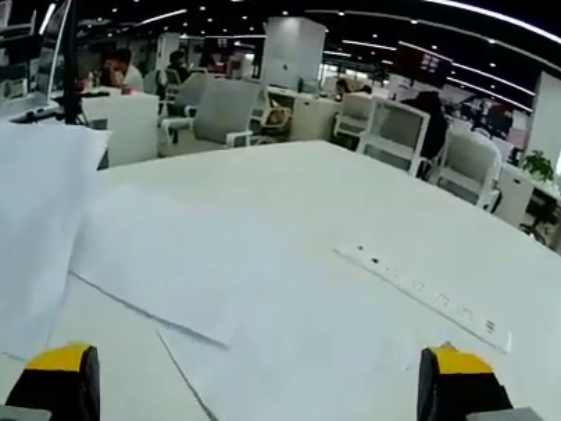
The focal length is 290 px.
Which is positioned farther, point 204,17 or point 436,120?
point 204,17

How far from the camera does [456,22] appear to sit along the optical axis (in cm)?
360.3

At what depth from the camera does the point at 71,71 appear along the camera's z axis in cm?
53.7

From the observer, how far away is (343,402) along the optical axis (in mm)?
196

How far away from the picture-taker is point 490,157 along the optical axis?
1.720m

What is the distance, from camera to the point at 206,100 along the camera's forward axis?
79.39 inches

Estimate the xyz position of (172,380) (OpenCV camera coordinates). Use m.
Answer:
(-0.082, 0.133, 0.189)

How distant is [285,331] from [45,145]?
1.210 feet

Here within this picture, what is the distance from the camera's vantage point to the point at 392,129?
206.7 cm

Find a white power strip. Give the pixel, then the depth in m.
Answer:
[418, 289], 0.350 m

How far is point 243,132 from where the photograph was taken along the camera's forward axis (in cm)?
178.7

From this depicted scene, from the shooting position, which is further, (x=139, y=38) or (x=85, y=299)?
(x=139, y=38)

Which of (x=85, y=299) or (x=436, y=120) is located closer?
(x=85, y=299)

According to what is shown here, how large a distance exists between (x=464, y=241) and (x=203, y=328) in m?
0.524

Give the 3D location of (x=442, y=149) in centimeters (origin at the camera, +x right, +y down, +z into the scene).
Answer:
(127.5, -48.4, 201.0)

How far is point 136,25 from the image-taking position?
456.5cm

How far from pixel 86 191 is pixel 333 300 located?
32.0cm

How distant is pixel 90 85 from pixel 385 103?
266.7cm
